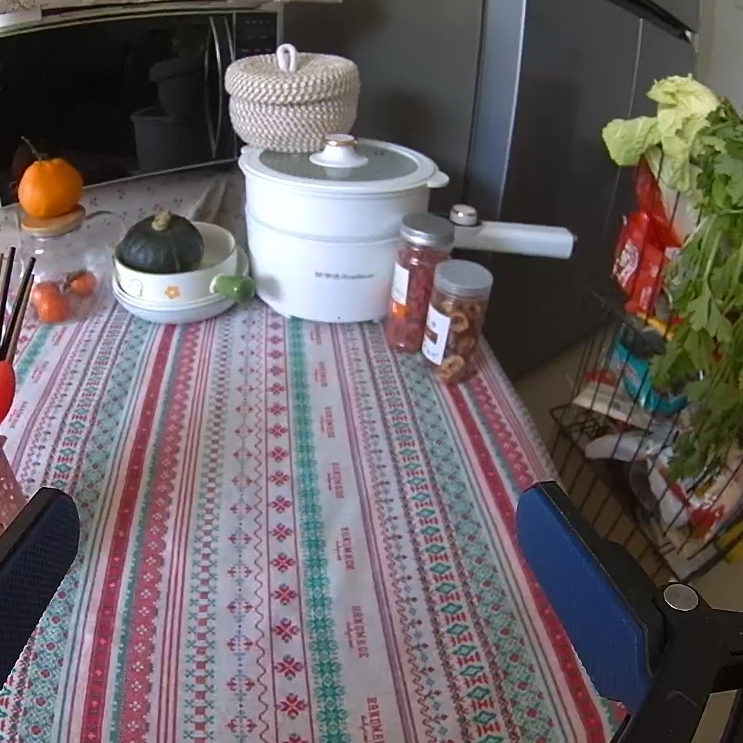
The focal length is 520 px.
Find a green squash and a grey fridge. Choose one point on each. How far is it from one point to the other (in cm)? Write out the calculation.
Green squash: at (161, 246), depth: about 58.3 cm
Grey fridge: at (544, 71), depth: about 63.0 cm
Gap across the image: about 59.6 cm
Depth gap = 63.0 - 58.3 = 4.7 cm
Total distance = sqrt(gap across the image^2 + depth gap^2) = sqrt(59.6^2 + 4.7^2) = 59.8 cm
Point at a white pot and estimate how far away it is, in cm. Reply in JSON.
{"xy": [335, 225], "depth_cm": 53.9}
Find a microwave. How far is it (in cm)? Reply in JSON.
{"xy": [118, 99], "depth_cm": 65.3}
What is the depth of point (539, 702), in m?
0.240
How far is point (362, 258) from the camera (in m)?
0.564
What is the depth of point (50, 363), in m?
0.538
